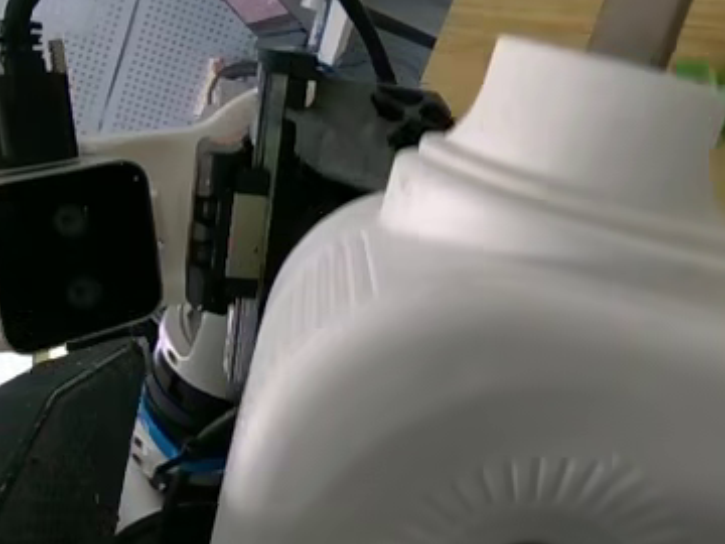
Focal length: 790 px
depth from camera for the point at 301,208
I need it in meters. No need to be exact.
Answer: Approx. 0.17 meters
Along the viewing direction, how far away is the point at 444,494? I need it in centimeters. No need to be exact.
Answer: Approx. 7 centimeters
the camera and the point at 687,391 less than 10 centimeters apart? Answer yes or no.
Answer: Yes
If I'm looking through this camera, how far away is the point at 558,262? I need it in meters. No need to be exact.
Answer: Approx. 0.07 meters
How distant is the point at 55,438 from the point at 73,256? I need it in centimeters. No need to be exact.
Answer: Approx. 12 centimeters
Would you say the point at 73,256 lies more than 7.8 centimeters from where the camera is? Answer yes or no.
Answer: Yes
